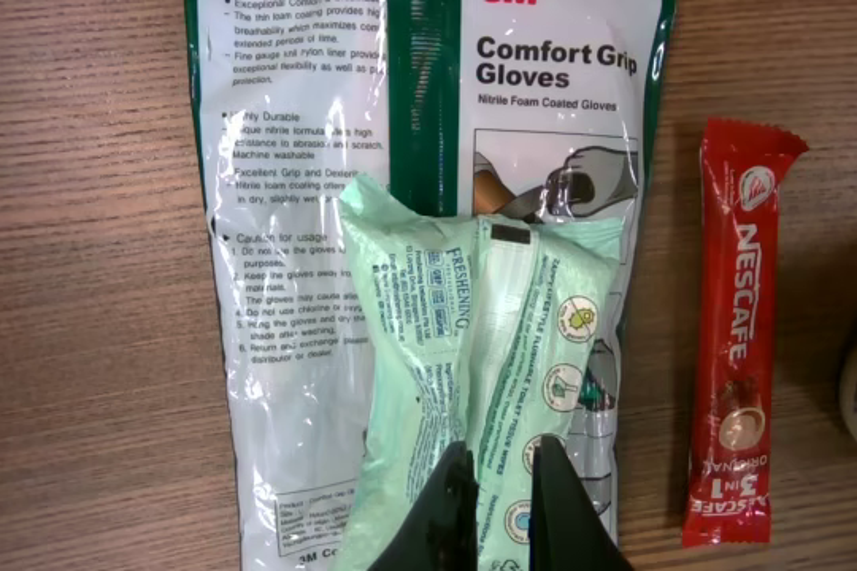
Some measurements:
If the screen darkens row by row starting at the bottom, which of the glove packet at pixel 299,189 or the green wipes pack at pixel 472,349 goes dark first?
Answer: The green wipes pack
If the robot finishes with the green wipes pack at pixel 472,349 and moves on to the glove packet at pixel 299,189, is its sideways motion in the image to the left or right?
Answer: Left
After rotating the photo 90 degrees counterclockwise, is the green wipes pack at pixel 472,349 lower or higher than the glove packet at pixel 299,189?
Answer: Higher
